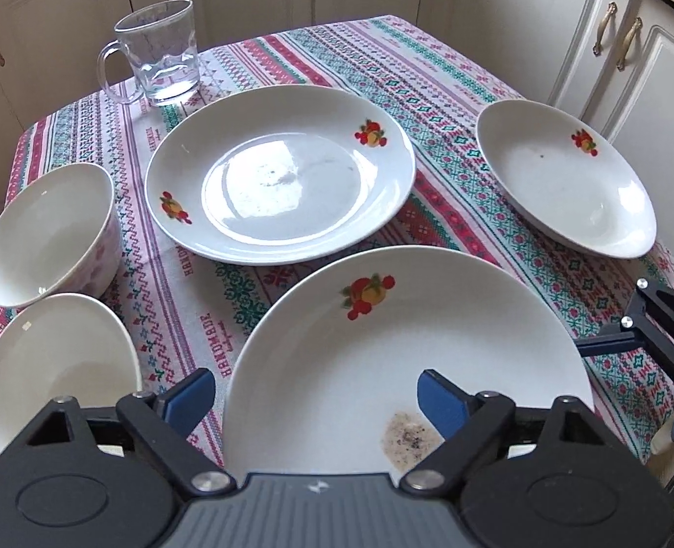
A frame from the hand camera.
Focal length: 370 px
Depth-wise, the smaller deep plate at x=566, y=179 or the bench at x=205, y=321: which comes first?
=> Between the smaller deep plate at x=566, y=179 and the bench at x=205, y=321, the one that comes first in depth is the bench.
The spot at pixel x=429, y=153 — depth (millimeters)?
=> The estimated depth of the spot at pixel x=429, y=153 from the camera is 281 mm.
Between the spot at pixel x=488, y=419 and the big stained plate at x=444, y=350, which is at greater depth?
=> As for the spot at pixel x=488, y=419 and the big stained plate at x=444, y=350, the farther away is the big stained plate at x=444, y=350.
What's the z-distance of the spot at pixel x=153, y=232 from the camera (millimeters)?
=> The spot at pixel x=153, y=232 has a depth from the camera of 231 mm.
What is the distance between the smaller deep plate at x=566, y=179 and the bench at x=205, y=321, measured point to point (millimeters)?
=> The distance from the smaller deep plate at x=566, y=179 to the bench at x=205, y=321 is 313 mm.
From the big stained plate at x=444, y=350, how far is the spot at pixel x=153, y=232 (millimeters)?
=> Between the big stained plate at x=444, y=350 and the spot at pixel x=153, y=232, the distance is 204 mm.
